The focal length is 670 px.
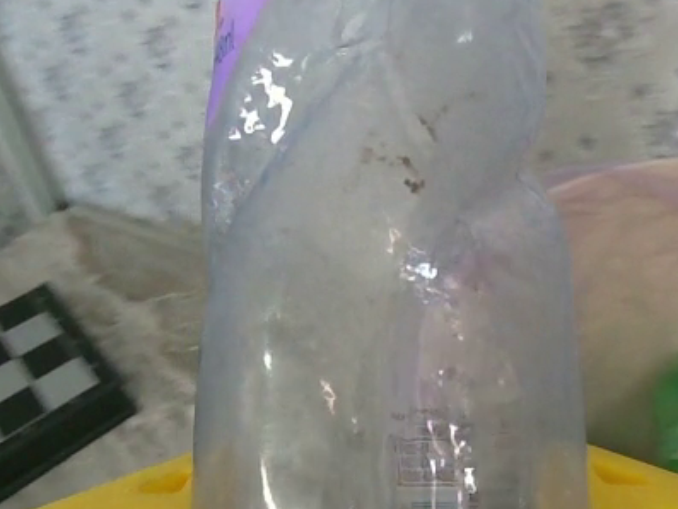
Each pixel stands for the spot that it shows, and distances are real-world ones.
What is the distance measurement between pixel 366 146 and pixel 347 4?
0.02 meters

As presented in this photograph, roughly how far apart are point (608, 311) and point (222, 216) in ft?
1.02

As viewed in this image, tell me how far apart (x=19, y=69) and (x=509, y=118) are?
0.82 meters

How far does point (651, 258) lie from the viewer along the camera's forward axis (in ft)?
1.08

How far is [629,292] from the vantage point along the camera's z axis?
0.34 metres

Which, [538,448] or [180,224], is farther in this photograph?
[180,224]

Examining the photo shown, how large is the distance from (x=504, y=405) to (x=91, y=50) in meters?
0.72

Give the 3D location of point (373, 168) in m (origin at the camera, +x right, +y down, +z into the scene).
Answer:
(0.004, -0.009, 0.070)

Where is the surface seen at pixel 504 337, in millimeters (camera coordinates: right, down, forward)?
(16, 8, 64)

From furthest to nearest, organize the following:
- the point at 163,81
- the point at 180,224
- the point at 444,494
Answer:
the point at 180,224 → the point at 163,81 → the point at 444,494

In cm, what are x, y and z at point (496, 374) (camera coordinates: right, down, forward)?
(1.5, 1.1, 6.3)

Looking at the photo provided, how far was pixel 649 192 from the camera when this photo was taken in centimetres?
30.2

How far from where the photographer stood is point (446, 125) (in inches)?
2.85

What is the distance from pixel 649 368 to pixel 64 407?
0.45 metres

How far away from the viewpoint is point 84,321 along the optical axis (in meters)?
0.70

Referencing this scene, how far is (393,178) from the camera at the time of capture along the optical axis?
0.07 meters

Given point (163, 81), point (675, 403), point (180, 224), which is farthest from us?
point (180, 224)

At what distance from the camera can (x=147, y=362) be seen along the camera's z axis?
2.117 ft

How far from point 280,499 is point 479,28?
57 mm

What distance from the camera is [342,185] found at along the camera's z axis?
7.0cm

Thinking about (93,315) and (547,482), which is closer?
(547,482)

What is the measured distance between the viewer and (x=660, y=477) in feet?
0.26

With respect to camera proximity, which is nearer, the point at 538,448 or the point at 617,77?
the point at 538,448
